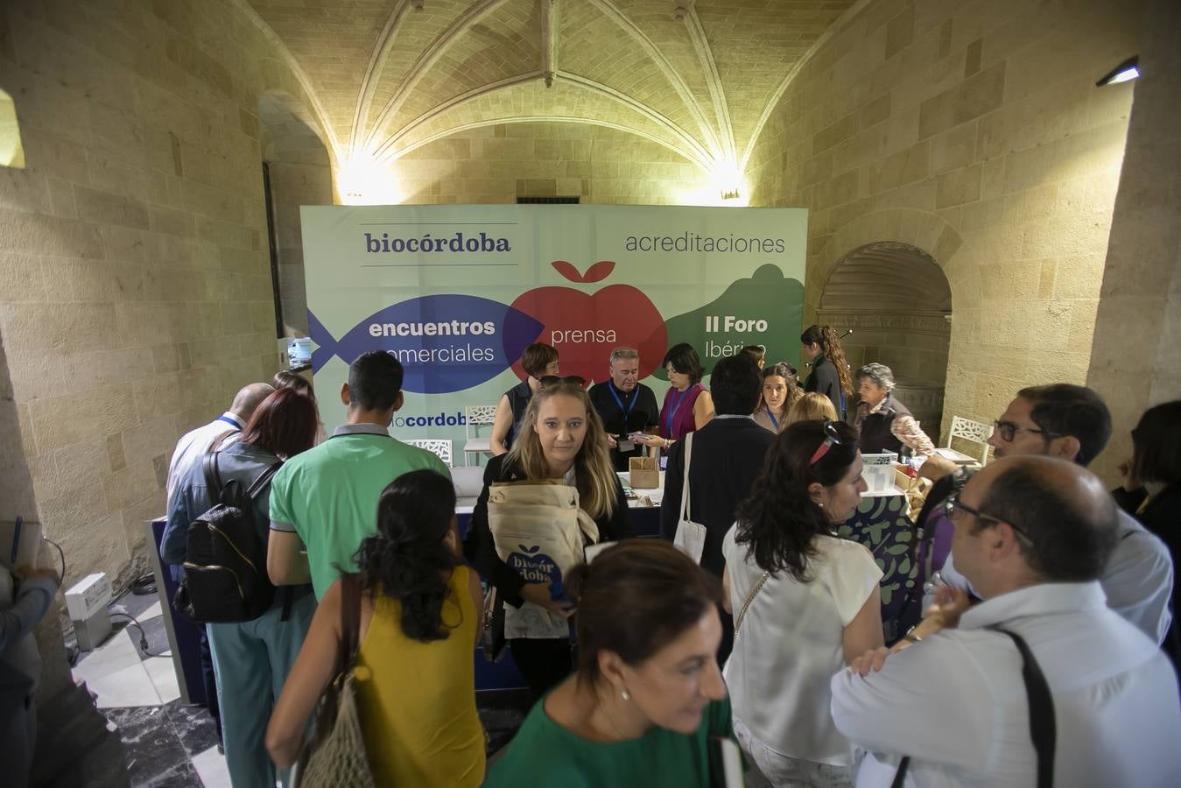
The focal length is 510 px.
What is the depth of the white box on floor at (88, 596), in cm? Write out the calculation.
Edge pixels: (67, 611), (111, 580)
Physical size ≈ 32.8 cm
Size in pixels = √((111 − 67)² + (611 − 580)²) = 54 px
Depth = focal length × physical size / size in pixels = 510 × 32.8 / 54 = 309.8 cm
